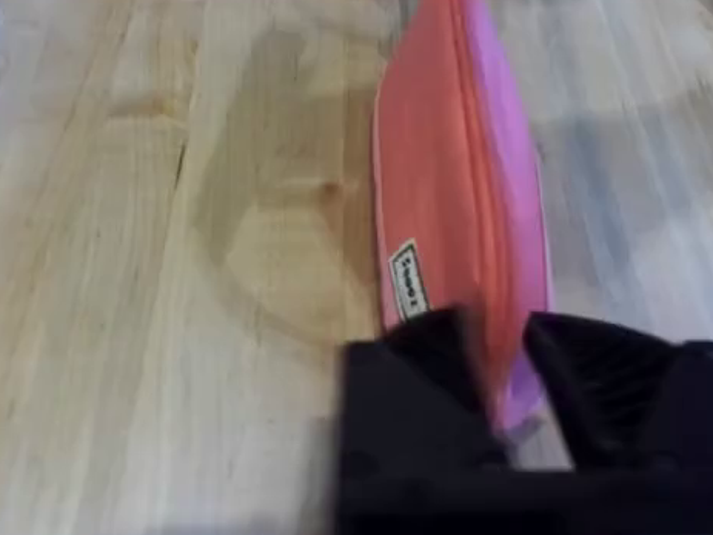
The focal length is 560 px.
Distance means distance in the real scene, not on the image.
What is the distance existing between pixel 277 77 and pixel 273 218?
10.2cm

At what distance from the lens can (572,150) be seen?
34.1cm

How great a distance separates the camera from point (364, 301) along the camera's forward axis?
0.931 ft

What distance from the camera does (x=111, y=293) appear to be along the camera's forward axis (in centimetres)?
27.6

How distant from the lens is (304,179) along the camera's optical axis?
12.45 inches

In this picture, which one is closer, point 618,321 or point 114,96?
point 618,321

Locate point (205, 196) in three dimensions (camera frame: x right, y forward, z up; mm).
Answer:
(-81, 306, 38)

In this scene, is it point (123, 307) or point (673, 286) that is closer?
point (123, 307)

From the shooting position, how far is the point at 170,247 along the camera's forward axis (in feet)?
0.95

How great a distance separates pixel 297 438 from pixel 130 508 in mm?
73

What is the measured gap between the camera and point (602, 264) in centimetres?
30.5

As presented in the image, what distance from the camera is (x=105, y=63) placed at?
0.34m

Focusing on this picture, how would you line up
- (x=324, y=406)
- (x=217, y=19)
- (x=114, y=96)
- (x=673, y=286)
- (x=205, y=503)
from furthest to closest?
(x=217, y=19) → (x=114, y=96) → (x=673, y=286) → (x=324, y=406) → (x=205, y=503)

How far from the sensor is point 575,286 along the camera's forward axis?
0.975ft

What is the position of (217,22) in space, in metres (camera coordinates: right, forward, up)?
(-0.090, 0.368, 0.159)

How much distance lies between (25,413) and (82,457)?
3.3 centimetres

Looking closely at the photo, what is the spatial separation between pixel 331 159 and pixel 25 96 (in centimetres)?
18.0

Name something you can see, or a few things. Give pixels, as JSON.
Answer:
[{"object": "bag", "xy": [461, 191]}]
